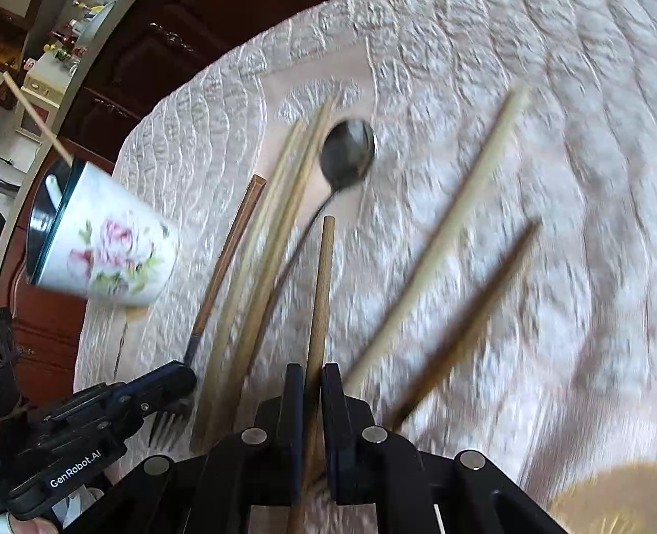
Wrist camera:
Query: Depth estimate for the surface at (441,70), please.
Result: 14.5 cm
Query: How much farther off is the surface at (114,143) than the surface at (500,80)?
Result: 84.8 cm
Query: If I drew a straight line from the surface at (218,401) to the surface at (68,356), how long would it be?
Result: 125.0 cm
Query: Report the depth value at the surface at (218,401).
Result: 16.6 cm
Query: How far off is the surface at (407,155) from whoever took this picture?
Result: 15.2 cm
